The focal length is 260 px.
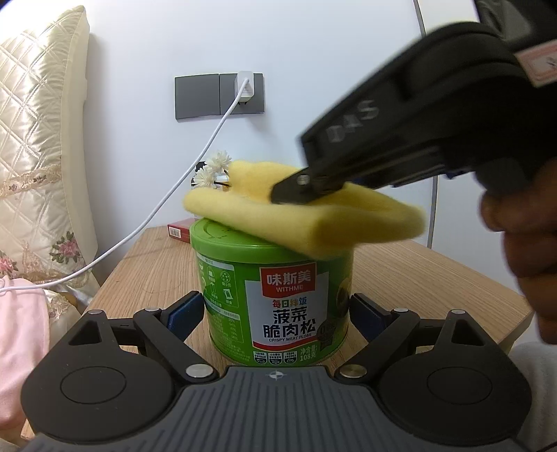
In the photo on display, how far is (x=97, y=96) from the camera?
0.368 metres

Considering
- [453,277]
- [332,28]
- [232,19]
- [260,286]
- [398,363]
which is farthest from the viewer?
[332,28]

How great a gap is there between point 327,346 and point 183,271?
0.666 feet

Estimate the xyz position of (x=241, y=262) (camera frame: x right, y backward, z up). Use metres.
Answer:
(-0.014, -0.106, -0.012)

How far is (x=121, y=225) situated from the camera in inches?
17.88

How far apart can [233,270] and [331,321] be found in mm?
56

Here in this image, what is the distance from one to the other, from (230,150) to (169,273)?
0.955ft

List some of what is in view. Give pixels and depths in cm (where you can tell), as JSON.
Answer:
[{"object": "red box", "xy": [179, 230], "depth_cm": 37.9}, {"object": "quilted headboard", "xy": [38, 146]}, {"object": "wooden nightstand", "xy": [156, 264], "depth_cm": 29.8}, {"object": "white cable", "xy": [183, 176]}, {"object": "wall socket", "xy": [219, 96], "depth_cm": 43.7}, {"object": "lid", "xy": [215, 226], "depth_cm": 13.2}]

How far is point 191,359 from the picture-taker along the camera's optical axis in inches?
2.56

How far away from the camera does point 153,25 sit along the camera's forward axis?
0.354m

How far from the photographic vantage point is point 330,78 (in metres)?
0.483

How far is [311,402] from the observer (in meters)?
0.050

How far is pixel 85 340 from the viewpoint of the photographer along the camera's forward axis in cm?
6.9

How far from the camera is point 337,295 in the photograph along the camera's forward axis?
12.1cm

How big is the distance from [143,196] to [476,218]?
29.28 inches

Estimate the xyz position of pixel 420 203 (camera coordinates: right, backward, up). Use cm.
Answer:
(39.0, -62.9, 7.9)

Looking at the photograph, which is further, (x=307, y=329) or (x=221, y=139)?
(x=221, y=139)

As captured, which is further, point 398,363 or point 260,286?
point 260,286
